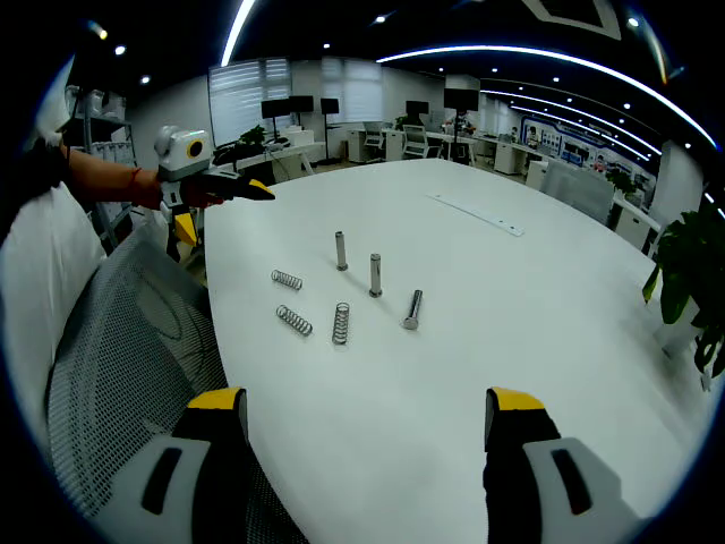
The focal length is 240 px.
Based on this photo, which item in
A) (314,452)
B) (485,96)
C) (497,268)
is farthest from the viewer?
(485,96)

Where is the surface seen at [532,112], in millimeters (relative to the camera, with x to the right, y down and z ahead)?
(5167, -5249, 4667)

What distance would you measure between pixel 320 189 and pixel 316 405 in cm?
64.5

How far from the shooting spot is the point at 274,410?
0.19m

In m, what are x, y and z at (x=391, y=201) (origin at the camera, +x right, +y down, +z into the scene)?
(0.062, -0.206, 0.591)

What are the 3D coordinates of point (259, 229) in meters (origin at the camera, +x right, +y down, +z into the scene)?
(-0.241, -0.115, 0.490)

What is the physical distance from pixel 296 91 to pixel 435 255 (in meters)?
5.05

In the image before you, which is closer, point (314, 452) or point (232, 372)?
point (314, 452)

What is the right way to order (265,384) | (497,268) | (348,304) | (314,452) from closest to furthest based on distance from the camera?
(314,452)
(265,384)
(348,304)
(497,268)

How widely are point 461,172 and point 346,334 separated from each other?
0.95m

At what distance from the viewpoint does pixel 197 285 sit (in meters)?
0.32

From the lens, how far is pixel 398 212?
0.53 metres

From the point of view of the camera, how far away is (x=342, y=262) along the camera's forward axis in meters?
0.35

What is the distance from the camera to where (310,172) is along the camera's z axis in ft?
7.14

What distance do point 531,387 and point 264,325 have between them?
31.7 centimetres

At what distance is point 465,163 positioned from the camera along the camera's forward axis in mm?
3742

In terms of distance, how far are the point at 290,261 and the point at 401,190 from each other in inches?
16.89

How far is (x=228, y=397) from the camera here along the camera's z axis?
8.7 centimetres

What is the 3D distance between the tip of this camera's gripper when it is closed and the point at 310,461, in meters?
0.10

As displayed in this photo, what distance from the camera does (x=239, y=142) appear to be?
2.48m

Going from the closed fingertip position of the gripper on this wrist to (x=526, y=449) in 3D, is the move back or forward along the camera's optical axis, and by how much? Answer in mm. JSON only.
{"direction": "back", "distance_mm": 73}

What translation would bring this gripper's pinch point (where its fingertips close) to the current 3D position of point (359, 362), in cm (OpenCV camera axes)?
(-1.2, 2.1, 10.8)

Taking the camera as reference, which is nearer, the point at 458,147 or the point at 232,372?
the point at 232,372

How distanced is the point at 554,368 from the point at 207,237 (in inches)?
27.55

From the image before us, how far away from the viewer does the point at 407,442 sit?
0.17m

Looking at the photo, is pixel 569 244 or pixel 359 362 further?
pixel 569 244

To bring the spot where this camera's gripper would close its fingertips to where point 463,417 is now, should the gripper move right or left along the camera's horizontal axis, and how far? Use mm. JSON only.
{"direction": "right", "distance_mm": 83}
